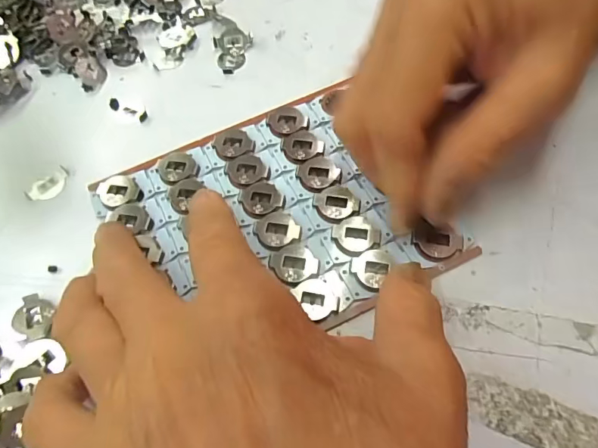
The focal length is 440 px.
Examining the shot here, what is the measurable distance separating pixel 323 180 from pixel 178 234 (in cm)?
7.2

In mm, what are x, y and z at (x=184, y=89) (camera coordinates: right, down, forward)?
(-65, -76, 248)

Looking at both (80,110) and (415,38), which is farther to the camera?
(80,110)

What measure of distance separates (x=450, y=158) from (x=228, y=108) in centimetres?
12.3

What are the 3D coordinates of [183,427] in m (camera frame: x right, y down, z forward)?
(-0.027, 0.048, 0.103)

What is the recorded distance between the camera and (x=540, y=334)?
0.570 feet

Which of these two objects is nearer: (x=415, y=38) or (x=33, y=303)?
(x=415, y=38)

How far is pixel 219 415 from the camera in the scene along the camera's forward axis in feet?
0.328

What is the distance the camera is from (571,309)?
0.177 m

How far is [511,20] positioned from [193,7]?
0.653 ft

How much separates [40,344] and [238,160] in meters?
0.116

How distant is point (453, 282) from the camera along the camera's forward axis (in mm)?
186

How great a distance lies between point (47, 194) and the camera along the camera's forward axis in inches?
8.62

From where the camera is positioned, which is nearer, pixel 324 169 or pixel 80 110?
pixel 324 169

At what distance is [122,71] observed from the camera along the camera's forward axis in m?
0.256

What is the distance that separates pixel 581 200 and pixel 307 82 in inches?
5.78

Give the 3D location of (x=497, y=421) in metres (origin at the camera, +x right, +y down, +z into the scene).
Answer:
(0.073, 0.073, 0.161)

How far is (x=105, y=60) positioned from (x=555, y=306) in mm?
269

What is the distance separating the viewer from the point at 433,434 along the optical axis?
0.100 m

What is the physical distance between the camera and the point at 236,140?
0.220m

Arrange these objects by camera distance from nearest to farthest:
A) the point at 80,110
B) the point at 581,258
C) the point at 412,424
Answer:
the point at 412,424
the point at 581,258
the point at 80,110

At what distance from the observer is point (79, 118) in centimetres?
24.2

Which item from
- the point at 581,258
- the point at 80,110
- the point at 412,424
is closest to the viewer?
the point at 412,424
